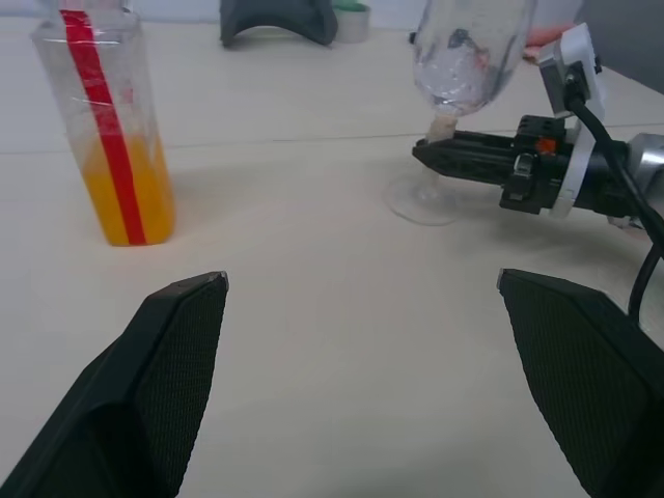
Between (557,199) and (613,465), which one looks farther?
(557,199)

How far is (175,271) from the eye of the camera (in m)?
0.261

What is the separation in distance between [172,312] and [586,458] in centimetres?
7.6

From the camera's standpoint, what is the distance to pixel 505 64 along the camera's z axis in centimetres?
25.2

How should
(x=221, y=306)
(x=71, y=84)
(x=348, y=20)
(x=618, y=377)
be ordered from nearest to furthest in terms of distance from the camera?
(x=618, y=377), (x=221, y=306), (x=71, y=84), (x=348, y=20)

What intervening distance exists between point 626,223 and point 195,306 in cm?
30.2

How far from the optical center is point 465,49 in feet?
0.813

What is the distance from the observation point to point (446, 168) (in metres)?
0.303

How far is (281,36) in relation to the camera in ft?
2.081

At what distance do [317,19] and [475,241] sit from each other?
1.486ft

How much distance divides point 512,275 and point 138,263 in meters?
0.234

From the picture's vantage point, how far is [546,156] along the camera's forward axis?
26.7 centimetres

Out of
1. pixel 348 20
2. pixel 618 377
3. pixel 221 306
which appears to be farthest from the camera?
pixel 348 20

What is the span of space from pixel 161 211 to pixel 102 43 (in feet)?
0.335

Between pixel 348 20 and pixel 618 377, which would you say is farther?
pixel 348 20

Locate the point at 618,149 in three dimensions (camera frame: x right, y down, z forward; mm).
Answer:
(179, -64, 252)

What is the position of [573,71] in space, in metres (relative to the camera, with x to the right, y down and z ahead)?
(0.139, -0.104, 0.233)

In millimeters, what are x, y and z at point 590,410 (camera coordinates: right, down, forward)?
(44, 27, 69)

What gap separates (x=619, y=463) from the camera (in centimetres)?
6.3

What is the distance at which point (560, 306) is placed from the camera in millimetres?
78

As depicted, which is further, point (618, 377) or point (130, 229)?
point (130, 229)

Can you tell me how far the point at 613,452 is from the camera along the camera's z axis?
0.064 m
